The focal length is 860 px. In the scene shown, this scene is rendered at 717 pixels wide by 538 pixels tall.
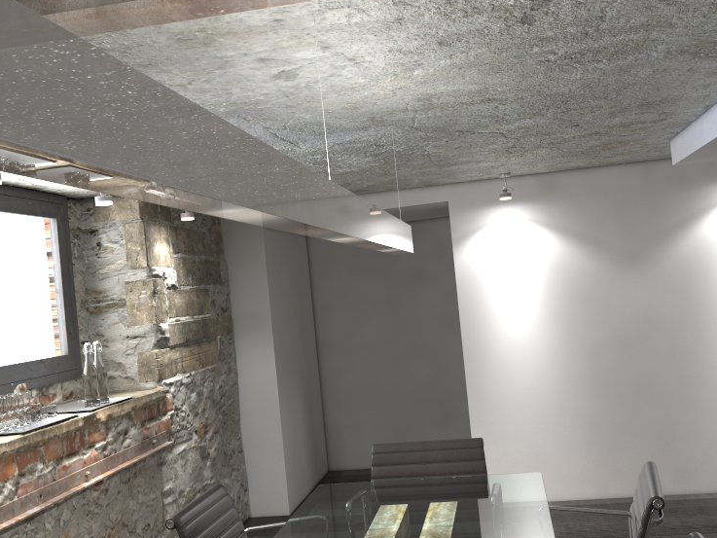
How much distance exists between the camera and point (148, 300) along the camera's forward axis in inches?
185

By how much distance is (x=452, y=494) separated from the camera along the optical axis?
320 centimetres

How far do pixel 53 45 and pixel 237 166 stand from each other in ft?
1.61

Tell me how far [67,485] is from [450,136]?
2.23m

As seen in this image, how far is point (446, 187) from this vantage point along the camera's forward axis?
228 inches

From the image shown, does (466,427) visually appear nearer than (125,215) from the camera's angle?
No

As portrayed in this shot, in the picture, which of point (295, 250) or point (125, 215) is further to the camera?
point (295, 250)

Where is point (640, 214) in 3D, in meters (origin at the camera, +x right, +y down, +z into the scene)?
(1.82, -0.35, 5.58)

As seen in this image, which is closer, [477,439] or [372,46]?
[372,46]

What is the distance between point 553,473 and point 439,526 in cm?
307

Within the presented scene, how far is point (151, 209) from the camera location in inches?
189

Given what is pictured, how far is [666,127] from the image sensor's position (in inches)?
168

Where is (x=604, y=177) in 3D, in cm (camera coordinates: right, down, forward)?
(160, -59, 562)

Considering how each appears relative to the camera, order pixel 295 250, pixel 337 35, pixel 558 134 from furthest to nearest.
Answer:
1. pixel 295 250
2. pixel 558 134
3. pixel 337 35

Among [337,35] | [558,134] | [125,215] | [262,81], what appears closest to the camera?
[337,35]

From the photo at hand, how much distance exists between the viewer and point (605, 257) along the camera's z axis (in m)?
5.61

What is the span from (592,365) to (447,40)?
12.2 ft

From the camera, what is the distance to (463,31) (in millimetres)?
2278

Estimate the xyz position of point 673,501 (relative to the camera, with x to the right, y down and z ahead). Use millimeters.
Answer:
(1962, 1447, 5384)

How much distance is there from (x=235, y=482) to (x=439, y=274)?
2.45 m

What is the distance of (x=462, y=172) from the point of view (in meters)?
5.27

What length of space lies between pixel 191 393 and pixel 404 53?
3.19 m

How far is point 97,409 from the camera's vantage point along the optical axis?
3938 millimetres
